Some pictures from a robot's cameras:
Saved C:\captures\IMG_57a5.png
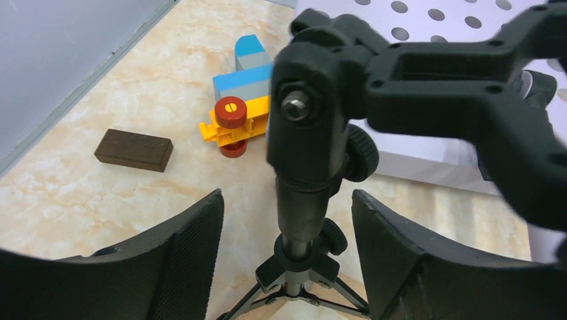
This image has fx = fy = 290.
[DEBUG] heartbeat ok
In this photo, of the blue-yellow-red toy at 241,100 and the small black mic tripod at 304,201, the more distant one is the blue-yellow-red toy.
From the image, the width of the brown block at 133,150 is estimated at 31mm.
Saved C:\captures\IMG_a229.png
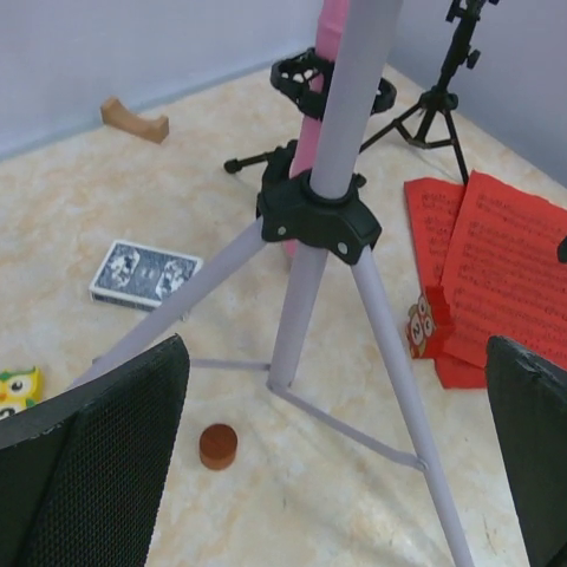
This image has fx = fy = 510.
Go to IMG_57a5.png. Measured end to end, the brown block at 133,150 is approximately 62mm.
